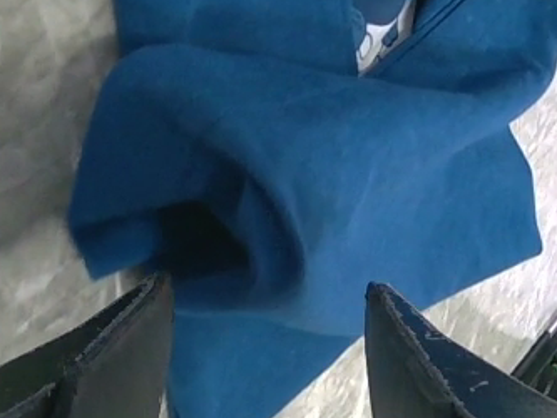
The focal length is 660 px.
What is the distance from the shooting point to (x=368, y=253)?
0.770 feet

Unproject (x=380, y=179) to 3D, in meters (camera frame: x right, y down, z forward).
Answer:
(0.028, -0.008, 0.179)

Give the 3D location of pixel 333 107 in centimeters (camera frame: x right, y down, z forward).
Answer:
(1.4, -2.5, 16.4)

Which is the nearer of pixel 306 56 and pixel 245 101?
pixel 245 101

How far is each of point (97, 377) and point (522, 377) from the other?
0.50 meters

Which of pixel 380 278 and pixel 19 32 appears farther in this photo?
pixel 380 278

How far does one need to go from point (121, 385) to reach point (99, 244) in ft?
0.23

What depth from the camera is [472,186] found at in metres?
0.30

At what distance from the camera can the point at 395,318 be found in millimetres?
116

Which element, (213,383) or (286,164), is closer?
(286,164)

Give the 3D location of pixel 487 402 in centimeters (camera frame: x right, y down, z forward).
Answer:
(2.6, 2.4, 8.0)

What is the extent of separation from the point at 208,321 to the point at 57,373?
4.75 inches

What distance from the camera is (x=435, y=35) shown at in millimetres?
258

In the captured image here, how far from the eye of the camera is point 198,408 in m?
0.22

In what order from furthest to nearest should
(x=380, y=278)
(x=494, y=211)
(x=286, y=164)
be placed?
(x=494, y=211), (x=380, y=278), (x=286, y=164)

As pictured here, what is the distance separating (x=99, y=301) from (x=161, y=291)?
0.07m

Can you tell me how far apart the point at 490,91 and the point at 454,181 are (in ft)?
0.17

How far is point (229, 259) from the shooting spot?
0.17 meters

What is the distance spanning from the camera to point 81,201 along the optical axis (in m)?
0.16

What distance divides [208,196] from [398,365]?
0.07 m

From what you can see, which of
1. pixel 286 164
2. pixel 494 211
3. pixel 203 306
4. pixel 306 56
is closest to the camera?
pixel 286 164

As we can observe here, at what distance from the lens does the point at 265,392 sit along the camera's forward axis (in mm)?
242

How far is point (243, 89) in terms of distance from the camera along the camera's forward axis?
0.15 metres
